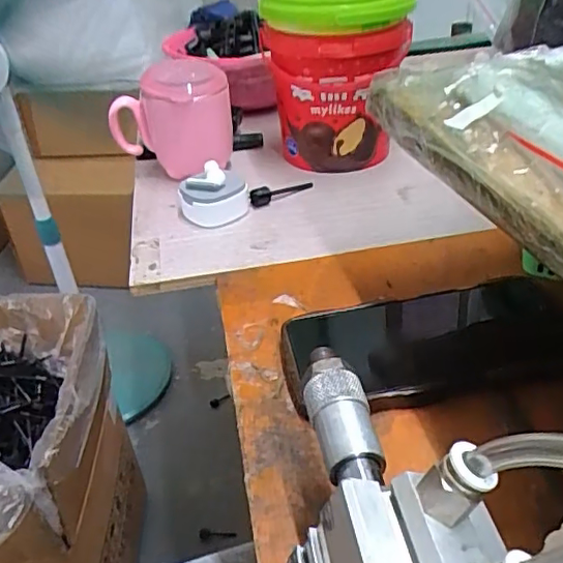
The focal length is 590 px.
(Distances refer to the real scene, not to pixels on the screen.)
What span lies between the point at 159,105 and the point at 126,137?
7.6cm

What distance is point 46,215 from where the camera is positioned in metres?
1.106

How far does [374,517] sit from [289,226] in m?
0.340

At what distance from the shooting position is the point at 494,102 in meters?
0.269

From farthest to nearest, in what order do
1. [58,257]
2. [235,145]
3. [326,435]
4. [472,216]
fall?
[58,257]
[235,145]
[472,216]
[326,435]

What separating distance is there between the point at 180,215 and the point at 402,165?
0.205m

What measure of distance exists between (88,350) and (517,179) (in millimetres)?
677

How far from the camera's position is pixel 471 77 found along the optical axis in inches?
11.35

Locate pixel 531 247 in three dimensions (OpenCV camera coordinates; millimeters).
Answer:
(88, -12, 206)

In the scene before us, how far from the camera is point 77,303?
0.871 metres

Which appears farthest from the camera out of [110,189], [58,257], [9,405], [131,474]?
[110,189]

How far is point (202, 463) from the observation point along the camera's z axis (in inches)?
46.03

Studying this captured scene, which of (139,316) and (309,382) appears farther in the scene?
(139,316)

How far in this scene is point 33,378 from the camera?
0.879 meters

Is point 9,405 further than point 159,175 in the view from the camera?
Yes

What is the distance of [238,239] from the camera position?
0.468 meters

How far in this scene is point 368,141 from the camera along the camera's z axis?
53.5 centimetres

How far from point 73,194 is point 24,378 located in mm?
867

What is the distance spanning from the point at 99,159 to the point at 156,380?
61.7 cm

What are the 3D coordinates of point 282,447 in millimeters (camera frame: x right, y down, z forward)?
(0, 85, 300)

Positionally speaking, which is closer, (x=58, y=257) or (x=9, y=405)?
(x=9, y=405)

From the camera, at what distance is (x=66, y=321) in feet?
2.853

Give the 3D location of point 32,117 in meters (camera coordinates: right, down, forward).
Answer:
(-0.667, -0.440, 1.576)
